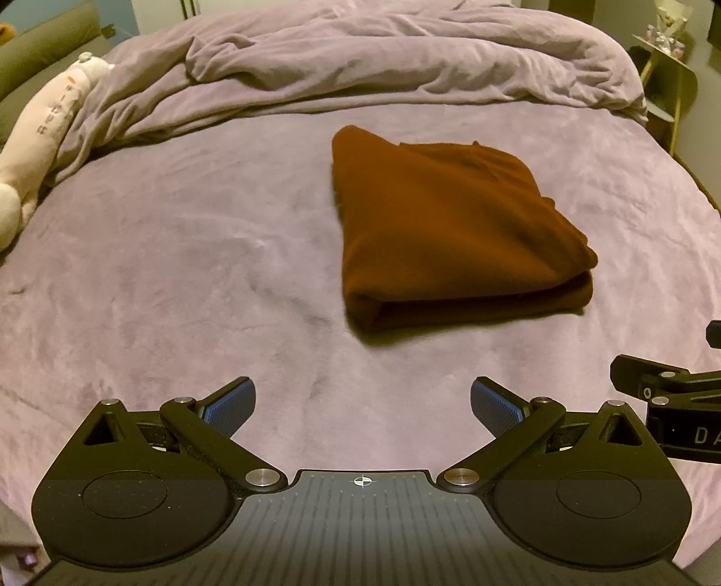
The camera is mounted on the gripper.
<question>How far from the rust-brown garment @ 455,230 is the lilac bed cover @ 180,280, in inches? Reply in plain English.</question>
<answer>Roughly 11.1in in a straight line.</answer>
<question>How much farther into the scene does point 90,255 lie than point 426,318, in inches? Reply in plain English.</question>
<answer>About 3.7in further away.</answer>
<question>Which has the larger depth value, the rust-brown garment @ 455,230 or the lilac bed cover @ 180,280? Reply in plain English.</question>
<answer>That would be the lilac bed cover.</answer>
<question>how far away is point 95,382 from the camera in this shot
Use inches. Reply in plain English.</question>
<answer>Maybe 10.0in.</answer>
<question>What's the distance to point 285,236 from the camera position, in inches? Reply in plain English.</question>
<answer>Around 13.8in.</answer>
